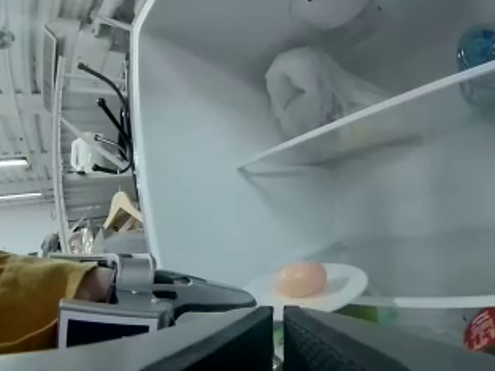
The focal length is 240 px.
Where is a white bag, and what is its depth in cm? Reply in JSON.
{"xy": [311, 89], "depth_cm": 38.3}
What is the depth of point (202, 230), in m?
0.319
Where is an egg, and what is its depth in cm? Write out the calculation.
Pixel: (300, 278)
Edge pixels: (278, 280), (326, 280)
Apparent size = 326 - 278 = 48 px
Physical size ~ 5.4 cm
Depth = focal length * physical size / apparent size = 240 * 5.4 / 48 = 27.0 cm
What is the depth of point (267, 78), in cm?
38.5
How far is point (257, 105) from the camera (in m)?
0.440
